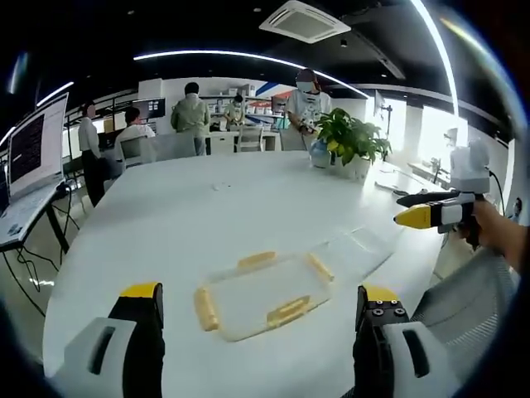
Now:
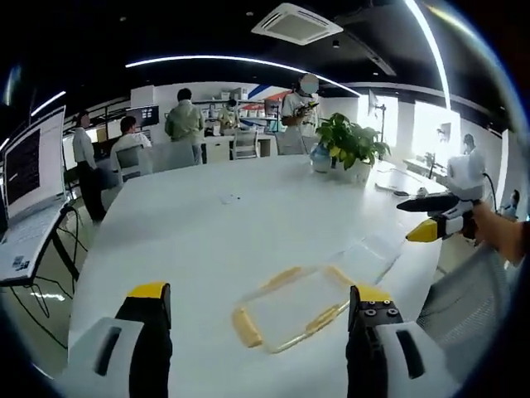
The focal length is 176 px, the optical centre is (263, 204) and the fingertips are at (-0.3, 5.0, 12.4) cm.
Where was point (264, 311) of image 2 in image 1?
[228, 294]
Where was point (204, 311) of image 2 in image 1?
[169, 288]
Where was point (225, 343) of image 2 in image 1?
[185, 324]
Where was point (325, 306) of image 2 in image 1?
[294, 297]
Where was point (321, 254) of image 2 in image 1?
[304, 243]
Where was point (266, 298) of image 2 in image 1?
[232, 280]
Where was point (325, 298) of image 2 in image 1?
[296, 289]
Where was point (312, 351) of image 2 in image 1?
[277, 346]
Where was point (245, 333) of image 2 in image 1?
[203, 315]
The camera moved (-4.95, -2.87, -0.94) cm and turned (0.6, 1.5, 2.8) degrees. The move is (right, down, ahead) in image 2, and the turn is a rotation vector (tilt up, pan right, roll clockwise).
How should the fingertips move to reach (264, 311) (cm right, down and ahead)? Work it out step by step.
Same point in image 1: (228, 294)
Lens distortion: too large to triangulate
Depth ~ 23.0 cm
Right of the camera ~ 0.2 cm
Down from the camera ~ 16.1 cm
From the fingertips = (right, down, depth) - fingertips = (0.2, 16.1, 23.0) - (-0.3, 5.0, 12.4) = (0.5, 11.1, 10.6) cm
Would the fingertips close on that exact spot? no
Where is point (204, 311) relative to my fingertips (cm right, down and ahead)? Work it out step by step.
Same point in image 1: (169, 288)
Lens distortion: too large to triangulate
Depth ~ 22.3 cm
Right of the camera ~ -9.1 cm
Down from the camera ~ 16.4 cm
From the fingertips = (right, down, depth) - fingertips = (-9.1, 16.4, 22.3) - (-0.3, 5.0, 12.4) = (-8.8, 11.4, 9.9) cm
Would the fingertips close on that exact spot? no
